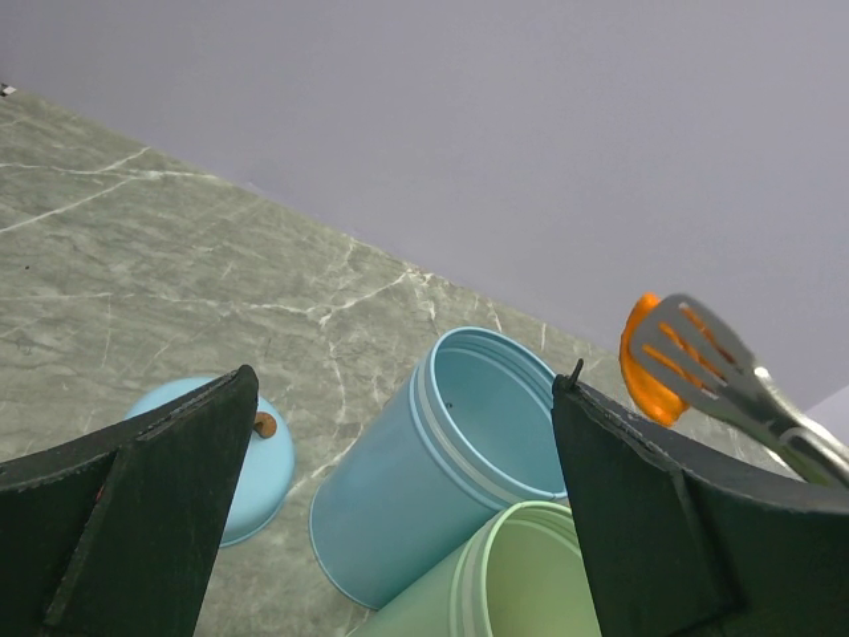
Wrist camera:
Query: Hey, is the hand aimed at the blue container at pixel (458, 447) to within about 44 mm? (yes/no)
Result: No.
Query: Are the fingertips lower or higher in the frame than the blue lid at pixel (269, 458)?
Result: Higher.
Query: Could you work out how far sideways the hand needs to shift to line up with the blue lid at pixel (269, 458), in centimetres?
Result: 9.2 to the left
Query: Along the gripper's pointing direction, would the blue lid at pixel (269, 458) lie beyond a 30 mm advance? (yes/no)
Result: Yes.
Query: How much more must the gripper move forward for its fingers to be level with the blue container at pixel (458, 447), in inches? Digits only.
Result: 1.1
